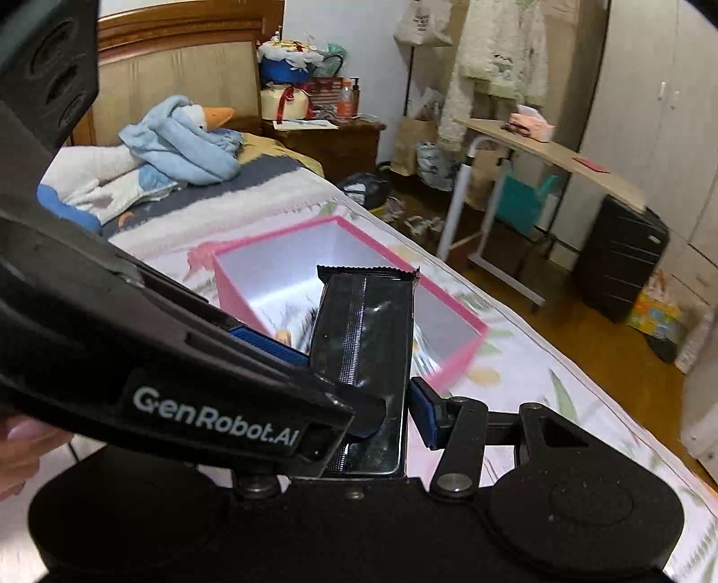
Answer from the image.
Estimate depth: pixel (438, 151).
59.2 in
Checking: how far is the open pink box located at (233, 287) from my camera right now?
14.2 in
what's the gap in depth from the folding table located at (538, 148) to the black suitcase located at (619, 260)
14.1 in
The black foil snack packet located at (363, 323) or the blue blanket located at (179, 139), farther from camera?
the blue blanket
please estimate depth for pixel (279, 238)
17.8 in
Along the viewing direction, how far away is pixel (163, 55)?
29.7 in
i need the depth for pixel (601, 92)
35.8 in
Report the point-to-point distance between the open pink box located at (233, 287) and pixel (501, 97).
55.4 in
